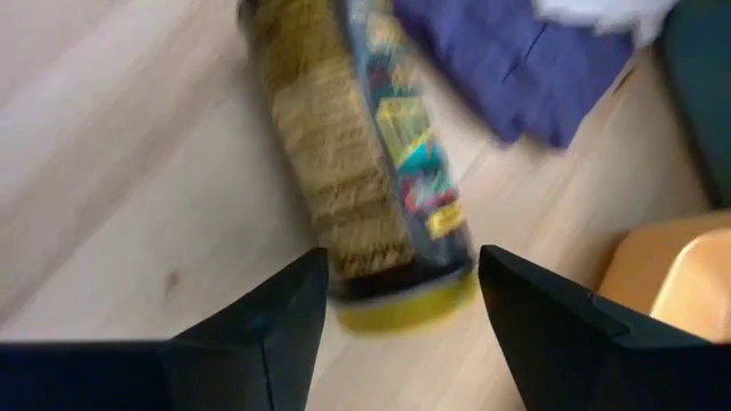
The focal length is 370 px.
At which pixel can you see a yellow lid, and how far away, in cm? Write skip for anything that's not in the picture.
(x=407, y=307), 10 centimetres
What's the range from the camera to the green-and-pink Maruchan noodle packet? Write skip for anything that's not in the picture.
skip
